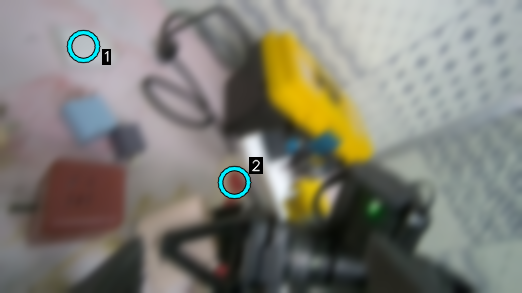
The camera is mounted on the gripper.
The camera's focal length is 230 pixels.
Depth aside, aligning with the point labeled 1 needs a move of 21.8 cm to the left and 3.2 cm up.
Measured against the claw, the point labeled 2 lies left.
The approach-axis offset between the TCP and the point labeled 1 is 23.9 cm.
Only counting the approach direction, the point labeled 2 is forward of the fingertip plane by 23.4 cm.
